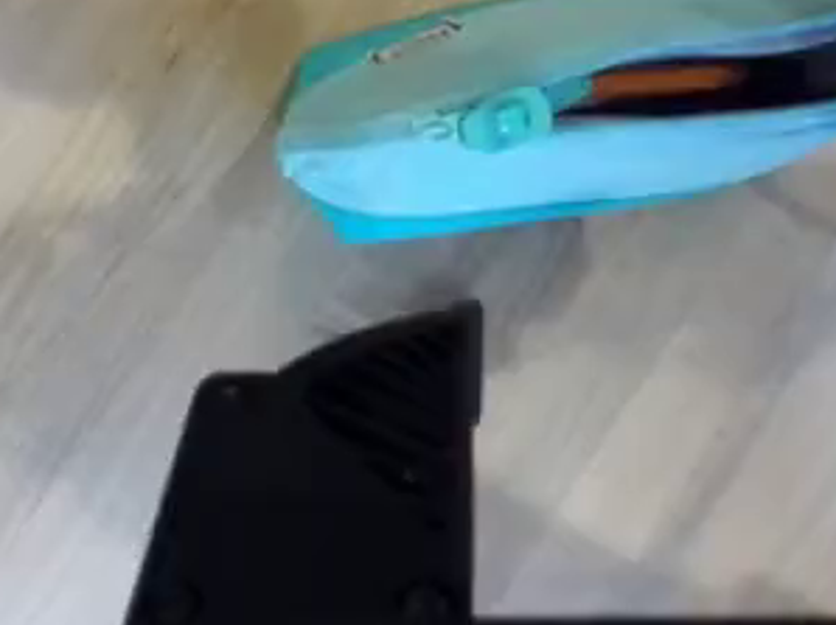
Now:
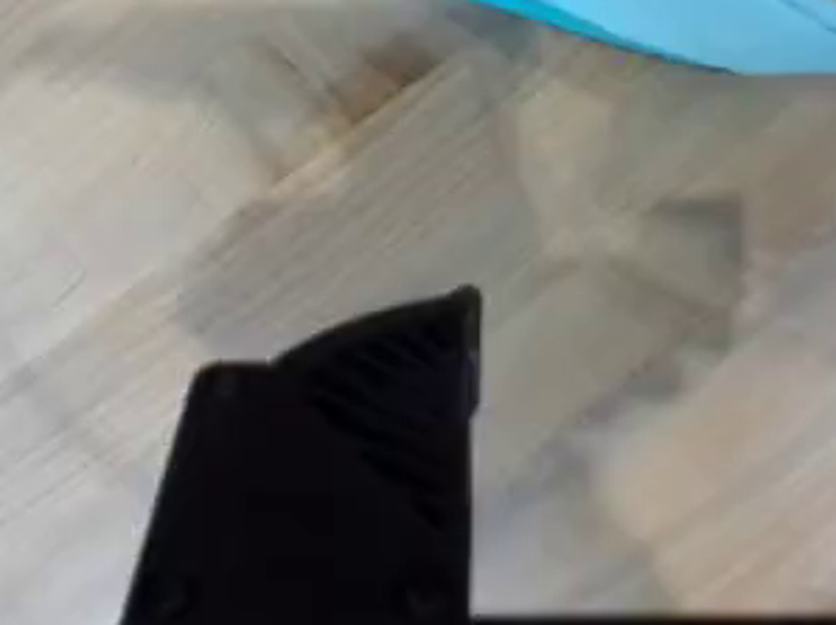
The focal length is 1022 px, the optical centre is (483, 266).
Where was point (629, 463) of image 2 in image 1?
[711, 542]
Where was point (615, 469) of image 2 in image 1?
[702, 551]
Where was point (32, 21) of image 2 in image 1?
[125, 387]
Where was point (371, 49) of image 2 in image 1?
[407, 300]
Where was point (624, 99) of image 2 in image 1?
[618, 261]
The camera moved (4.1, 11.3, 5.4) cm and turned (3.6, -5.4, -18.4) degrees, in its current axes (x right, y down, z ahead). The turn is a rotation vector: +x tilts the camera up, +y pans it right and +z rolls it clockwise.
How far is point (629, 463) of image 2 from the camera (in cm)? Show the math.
In image 1: (711, 542)
Lens distortion: small
Corrected for the turn = (711, 542) rotated by (-3.6, 5.4, 18.4) degrees = (704, 695)
Shift in y = 695 - 463 = 232 px
Pixels from centre = 695 - 266 = 429 px
Depth = (focal length * move down - pixels from centre * move ahead) / shift = (1022 * 11.3 - 429 * 5.4) / 232 = (11548.6 - 2316.6) / 232 = 9232 / 232 = 39.8 cm
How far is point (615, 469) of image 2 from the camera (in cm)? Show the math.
In image 1: (702, 551)
Lens distortion: small
Corrected for the turn = (702, 551) rotated by (-3.6, 5.4, 18.4) degrees = (692, 700)
Shift in y = 700 - 469 = 231 px
Pixels from centre = 700 - 266 = 434 px
Depth = (focal length * move down - pixels from centre * move ahead) / shift = (1022 * 11.3 - 434 * 5.4) / 231 = (11548.6 - 2343.6) / 231 = 9205 / 231 = 39.8 cm
